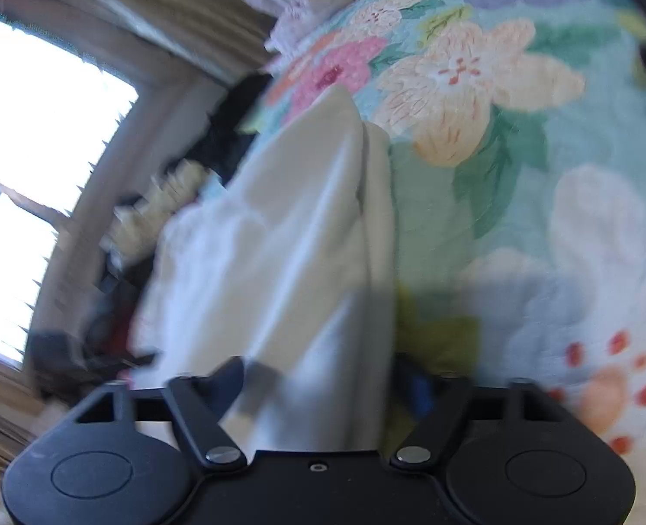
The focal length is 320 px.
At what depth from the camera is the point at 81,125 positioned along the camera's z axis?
3.444ft

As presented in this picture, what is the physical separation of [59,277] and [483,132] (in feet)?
4.476

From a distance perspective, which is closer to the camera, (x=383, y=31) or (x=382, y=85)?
(x=382, y=85)

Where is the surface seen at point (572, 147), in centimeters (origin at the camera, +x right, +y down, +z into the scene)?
(10.9, -5.3, 10.3)

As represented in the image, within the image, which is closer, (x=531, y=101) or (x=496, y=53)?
(x=531, y=101)

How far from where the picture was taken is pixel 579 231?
9.2 centimetres

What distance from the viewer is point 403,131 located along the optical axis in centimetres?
19.4

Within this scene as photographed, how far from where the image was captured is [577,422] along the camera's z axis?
0.169 ft

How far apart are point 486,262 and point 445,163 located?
6.5cm

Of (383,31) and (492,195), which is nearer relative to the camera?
(492,195)

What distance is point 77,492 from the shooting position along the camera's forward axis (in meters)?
0.031

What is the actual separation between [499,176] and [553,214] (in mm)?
34

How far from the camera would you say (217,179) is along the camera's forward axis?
526 millimetres

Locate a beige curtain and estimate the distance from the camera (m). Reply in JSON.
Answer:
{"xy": [201, 36], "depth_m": 0.955}

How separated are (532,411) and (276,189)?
0.150m

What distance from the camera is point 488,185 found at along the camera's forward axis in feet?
0.433

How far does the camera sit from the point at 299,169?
161 millimetres

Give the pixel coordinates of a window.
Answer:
(33, 169)

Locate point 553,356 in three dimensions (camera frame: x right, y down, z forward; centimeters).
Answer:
(7.7, 2.9, 8.3)
